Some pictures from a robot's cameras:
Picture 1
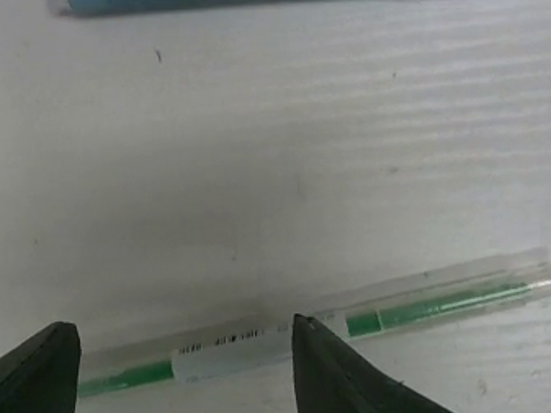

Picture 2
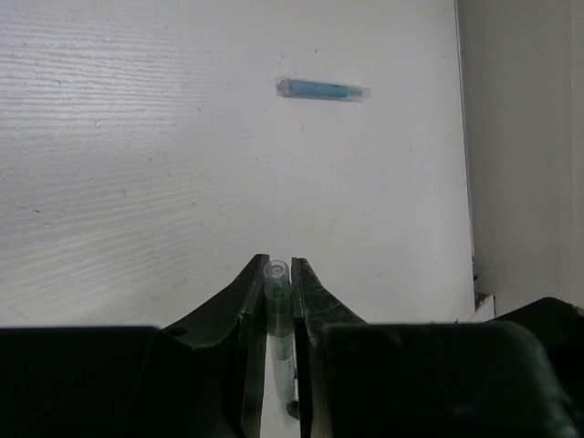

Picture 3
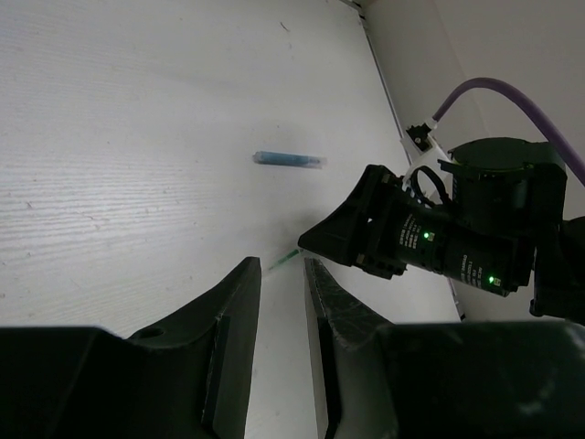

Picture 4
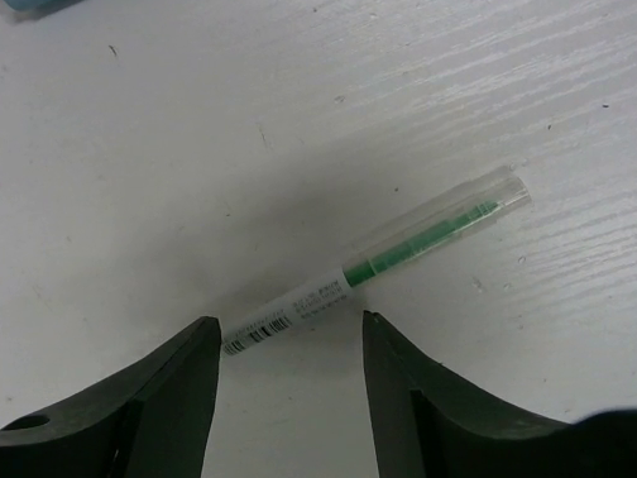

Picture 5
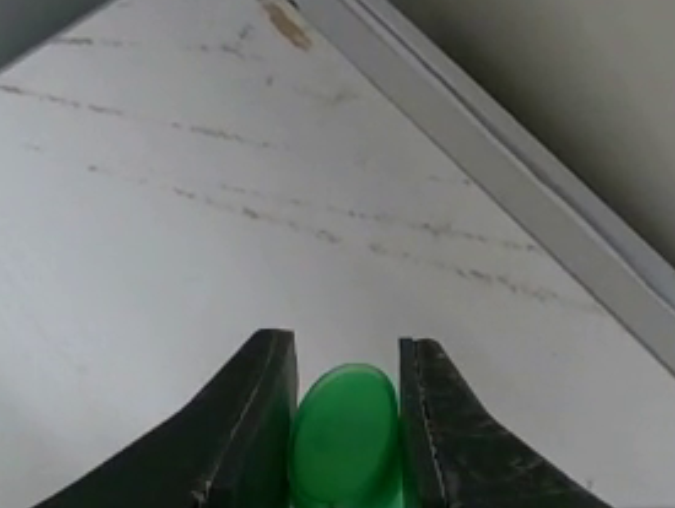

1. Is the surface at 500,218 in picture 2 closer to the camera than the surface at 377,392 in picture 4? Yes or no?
no
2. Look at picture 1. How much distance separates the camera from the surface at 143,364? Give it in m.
0.180
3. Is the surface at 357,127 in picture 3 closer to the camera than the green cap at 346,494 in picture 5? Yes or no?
no
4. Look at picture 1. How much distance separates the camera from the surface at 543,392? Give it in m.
0.178
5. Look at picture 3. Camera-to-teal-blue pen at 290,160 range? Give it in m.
0.440
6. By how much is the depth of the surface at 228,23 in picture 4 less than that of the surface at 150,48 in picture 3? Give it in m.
0.216
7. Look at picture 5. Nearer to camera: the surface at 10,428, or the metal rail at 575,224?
surface at 10,428
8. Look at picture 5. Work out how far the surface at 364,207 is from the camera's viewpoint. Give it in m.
0.410
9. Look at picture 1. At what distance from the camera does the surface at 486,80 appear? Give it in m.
0.159
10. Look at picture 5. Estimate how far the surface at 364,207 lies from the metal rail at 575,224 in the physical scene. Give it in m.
0.100
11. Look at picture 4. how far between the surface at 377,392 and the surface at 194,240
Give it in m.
0.073
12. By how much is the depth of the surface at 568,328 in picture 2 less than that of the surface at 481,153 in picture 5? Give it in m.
0.307
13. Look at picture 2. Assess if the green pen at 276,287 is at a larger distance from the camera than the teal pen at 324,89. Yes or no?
no
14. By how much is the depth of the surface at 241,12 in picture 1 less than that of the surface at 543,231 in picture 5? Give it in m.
0.271
